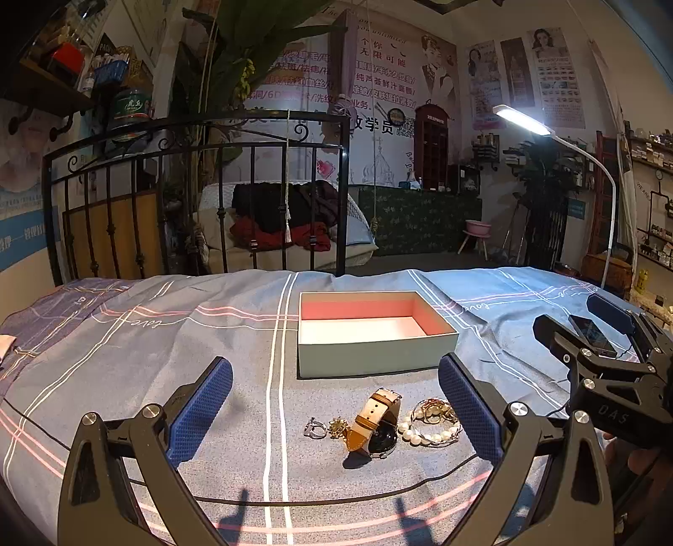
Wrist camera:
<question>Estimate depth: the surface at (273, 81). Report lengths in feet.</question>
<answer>It's 6.7 ft away.</answer>
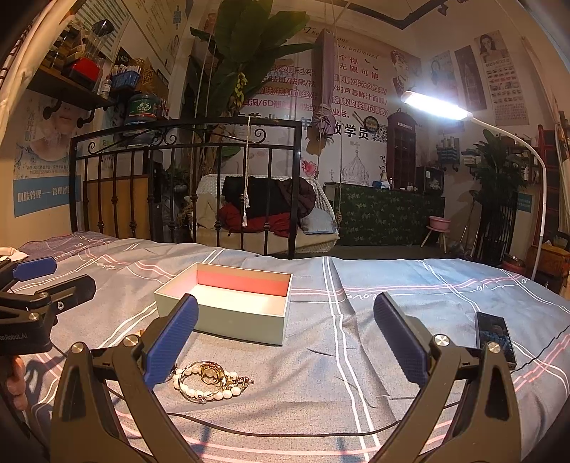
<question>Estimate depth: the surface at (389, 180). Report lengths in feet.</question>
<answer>It's 9.3 ft away.</answer>
